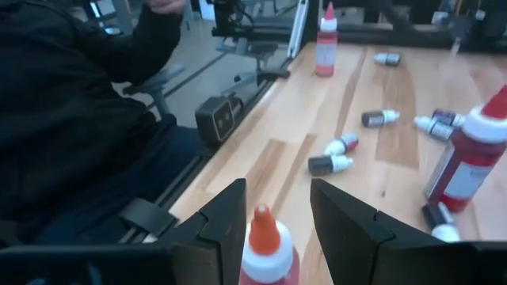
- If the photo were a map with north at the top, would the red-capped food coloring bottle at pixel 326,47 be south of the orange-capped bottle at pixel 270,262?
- no
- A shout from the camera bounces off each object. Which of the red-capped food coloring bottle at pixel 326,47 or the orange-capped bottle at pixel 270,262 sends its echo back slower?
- the red-capped food coloring bottle
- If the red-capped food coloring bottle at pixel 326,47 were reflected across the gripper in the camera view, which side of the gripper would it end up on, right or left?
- left
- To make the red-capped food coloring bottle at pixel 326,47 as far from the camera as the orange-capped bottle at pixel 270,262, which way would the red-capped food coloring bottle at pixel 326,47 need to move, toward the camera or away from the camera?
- toward the camera
